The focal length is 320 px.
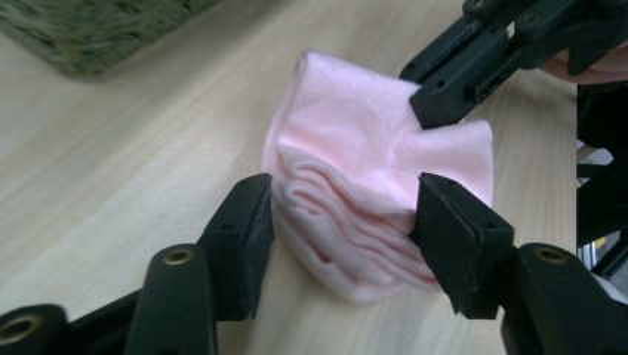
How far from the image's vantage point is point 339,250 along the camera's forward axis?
0.093 meters

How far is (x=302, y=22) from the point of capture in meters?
0.178

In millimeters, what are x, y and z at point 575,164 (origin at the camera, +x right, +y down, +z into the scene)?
(169, -8, 207)

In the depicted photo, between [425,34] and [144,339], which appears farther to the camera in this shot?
[425,34]

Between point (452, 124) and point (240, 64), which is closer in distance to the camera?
point (452, 124)

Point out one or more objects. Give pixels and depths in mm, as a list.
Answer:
- folded soft pink cloth (371, 184): 98 mm
- pale wooden table (134, 148): 115 mm

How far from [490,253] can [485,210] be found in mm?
11

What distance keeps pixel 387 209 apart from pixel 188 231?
6.6 centimetres

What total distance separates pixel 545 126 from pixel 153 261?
0.810 ft

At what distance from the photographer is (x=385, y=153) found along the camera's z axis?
0.370ft

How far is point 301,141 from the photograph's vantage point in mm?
99

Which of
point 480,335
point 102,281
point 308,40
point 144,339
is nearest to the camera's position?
point 144,339

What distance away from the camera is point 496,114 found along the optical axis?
0.202m

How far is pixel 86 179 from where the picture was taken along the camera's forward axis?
10.5 centimetres

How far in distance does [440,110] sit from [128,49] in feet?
0.407

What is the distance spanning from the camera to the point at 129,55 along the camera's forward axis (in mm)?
131

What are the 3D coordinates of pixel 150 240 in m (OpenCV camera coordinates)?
(-0.053, 0.020, 0.103)

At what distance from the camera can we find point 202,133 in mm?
126
